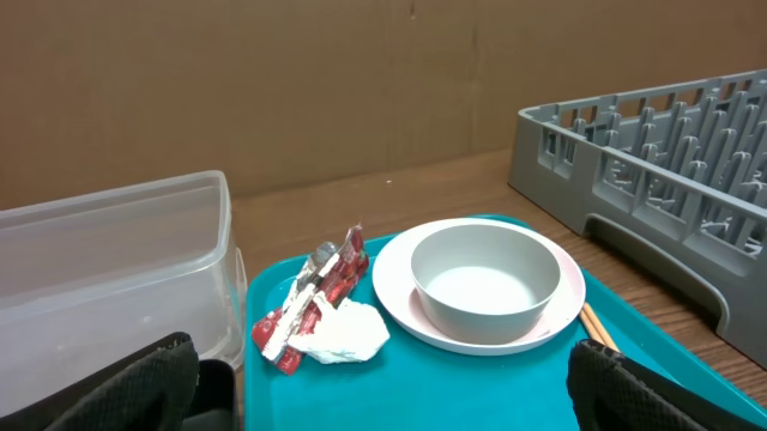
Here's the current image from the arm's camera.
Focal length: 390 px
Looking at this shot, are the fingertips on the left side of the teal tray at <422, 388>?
yep
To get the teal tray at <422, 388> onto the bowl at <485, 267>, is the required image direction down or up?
up
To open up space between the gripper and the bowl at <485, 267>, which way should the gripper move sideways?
left
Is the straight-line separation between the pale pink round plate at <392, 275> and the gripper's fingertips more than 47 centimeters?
nope
